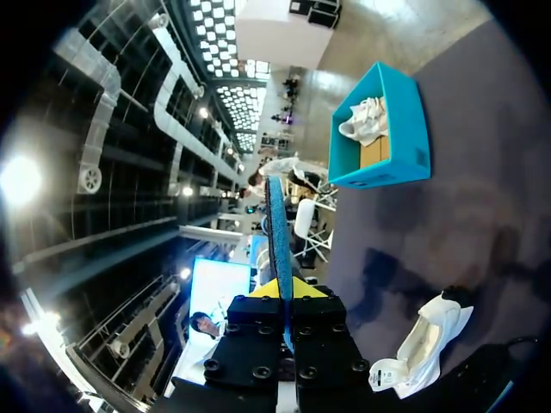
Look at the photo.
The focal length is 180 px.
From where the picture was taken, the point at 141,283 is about 397.1 cm away.
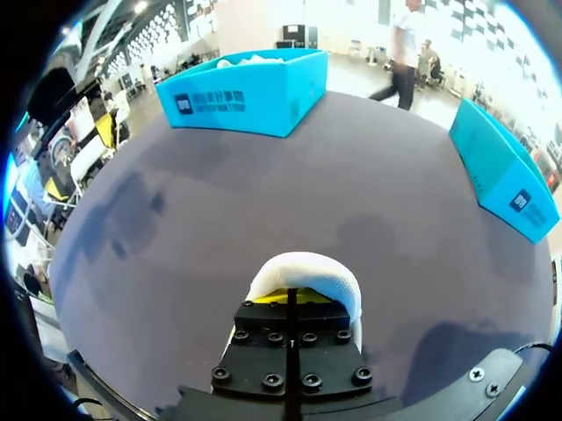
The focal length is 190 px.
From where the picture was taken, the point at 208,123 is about 34.3 cm away.
